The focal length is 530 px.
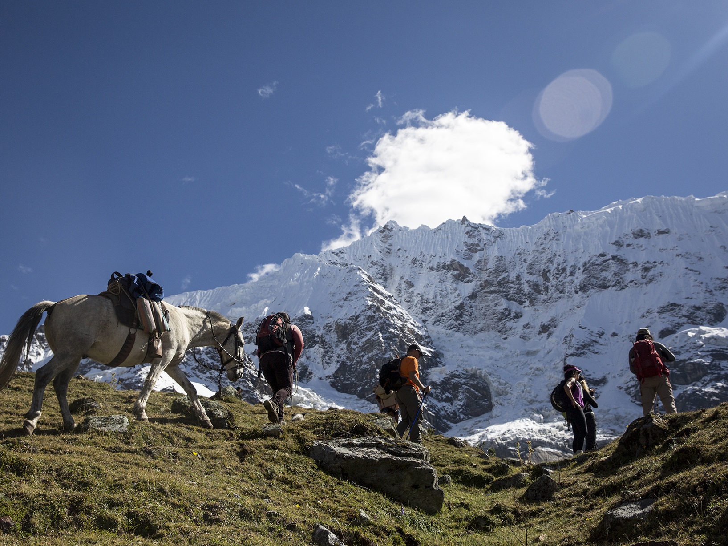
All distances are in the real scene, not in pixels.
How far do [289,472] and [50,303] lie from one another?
5.20m

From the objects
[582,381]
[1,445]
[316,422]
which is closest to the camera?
[1,445]

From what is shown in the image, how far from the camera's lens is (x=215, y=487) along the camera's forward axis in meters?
7.02

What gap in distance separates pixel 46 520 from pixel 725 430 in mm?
8532

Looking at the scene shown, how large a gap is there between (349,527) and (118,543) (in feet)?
8.86

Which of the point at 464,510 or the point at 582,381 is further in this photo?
the point at 582,381

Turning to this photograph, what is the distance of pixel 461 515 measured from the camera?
8194 millimetres

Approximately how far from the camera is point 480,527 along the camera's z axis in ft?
25.3

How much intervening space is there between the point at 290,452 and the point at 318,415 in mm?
3477

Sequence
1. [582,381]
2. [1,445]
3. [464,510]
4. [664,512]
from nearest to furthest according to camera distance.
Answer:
[664,512] < [1,445] < [464,510] < [582,381]

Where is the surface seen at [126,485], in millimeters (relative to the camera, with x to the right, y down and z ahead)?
(-2841, 2547, 6388)

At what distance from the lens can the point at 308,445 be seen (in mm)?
9097

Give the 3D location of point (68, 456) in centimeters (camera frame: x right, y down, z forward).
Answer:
(-385, 240, 696)

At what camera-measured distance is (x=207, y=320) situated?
12.1 metres

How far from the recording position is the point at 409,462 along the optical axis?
8.43m

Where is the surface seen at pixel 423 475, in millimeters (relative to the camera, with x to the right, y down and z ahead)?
(959, 3235, 8397)

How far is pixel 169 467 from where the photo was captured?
24.1ft

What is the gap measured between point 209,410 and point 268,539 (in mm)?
5038

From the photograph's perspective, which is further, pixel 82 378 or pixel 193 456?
pixel 82 378

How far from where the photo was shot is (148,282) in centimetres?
1006

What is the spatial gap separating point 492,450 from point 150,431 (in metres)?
11.3

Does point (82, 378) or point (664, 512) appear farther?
point (82, 378)

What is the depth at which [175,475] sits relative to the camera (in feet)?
23.1
